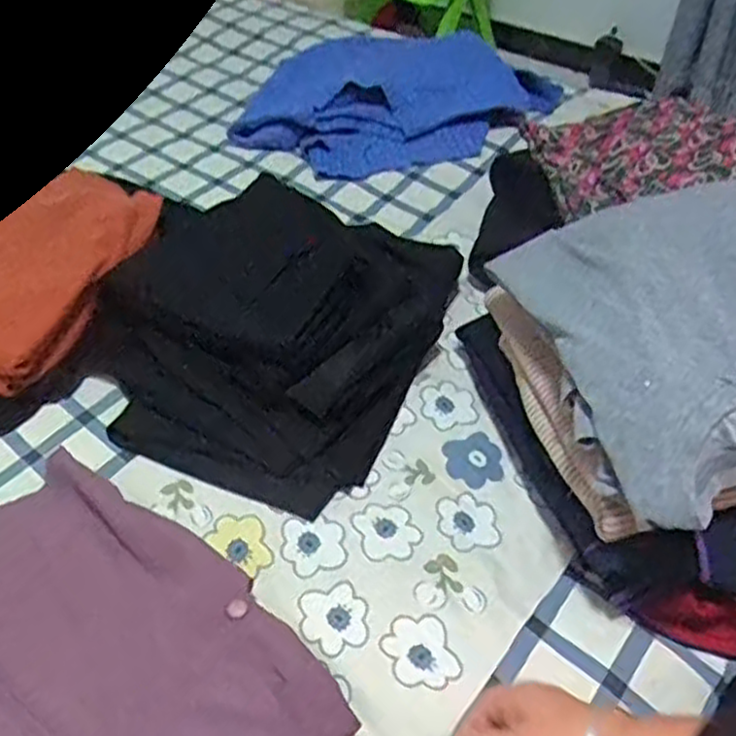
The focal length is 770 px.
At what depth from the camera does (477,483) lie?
676mm

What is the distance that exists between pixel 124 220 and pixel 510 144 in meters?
0.503

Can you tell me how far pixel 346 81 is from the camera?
1.037 metres

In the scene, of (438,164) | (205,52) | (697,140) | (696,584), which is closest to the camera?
(696,584)

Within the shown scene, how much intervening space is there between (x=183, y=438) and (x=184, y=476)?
0.041m

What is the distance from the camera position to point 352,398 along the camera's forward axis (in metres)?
0.709

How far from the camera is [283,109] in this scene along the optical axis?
104.1 cm

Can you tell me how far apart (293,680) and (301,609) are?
0.095m

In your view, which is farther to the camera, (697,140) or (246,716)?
(697,140)

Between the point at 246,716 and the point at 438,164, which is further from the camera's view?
the point at 438,164

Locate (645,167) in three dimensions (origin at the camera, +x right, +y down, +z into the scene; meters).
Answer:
(0.293, -0.212, 0.812)

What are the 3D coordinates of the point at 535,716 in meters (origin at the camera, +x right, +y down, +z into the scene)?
(0.100, 0.207, 0.458)

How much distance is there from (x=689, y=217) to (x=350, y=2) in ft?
5.333

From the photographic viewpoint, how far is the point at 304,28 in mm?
1317

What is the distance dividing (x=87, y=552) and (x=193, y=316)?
251 mm

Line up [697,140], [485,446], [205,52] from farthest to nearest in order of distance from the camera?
[205,52]
[697,140]
[485,446]

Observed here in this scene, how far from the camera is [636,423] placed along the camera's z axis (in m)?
0.503

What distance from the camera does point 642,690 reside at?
0.545 m

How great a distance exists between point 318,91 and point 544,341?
22.90 inches

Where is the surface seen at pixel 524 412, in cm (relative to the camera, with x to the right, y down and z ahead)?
(13.3, 3.8, 65.3)

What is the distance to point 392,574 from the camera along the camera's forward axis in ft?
2.031

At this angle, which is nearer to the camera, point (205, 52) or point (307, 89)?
point (307, 89)

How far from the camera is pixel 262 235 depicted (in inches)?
29.73
